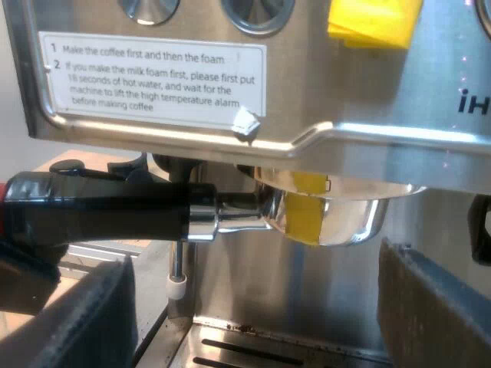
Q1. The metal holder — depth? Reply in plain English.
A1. 186 millimetres.

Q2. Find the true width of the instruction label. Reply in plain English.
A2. Close to 26 millimetres.

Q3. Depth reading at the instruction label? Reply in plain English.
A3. I'd say 145 millimetres.

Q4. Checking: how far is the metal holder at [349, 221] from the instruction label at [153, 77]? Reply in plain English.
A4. roughly 93 millimetres

